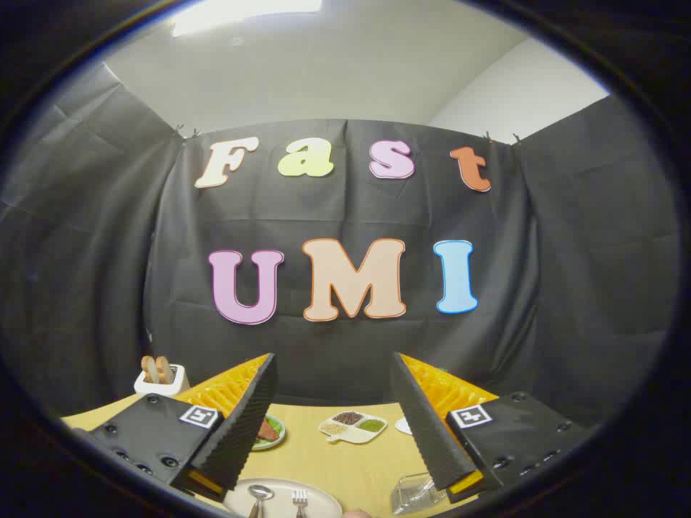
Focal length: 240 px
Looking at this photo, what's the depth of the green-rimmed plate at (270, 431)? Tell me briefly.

The green-rimmed plate at (270, 431) sits about 16.9 in away.

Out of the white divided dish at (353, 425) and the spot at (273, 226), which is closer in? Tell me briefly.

The white divided dish at (353, 425) is the nearer one.

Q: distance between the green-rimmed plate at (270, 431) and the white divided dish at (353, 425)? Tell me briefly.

About 9.2 in, straight-line.

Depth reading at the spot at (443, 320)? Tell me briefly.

It's 29.8 in away.

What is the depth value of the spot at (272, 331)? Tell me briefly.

The spot at (272, 331) sits about 29.1 in away.

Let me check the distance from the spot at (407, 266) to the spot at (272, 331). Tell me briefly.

The distance is about 20.8 in.

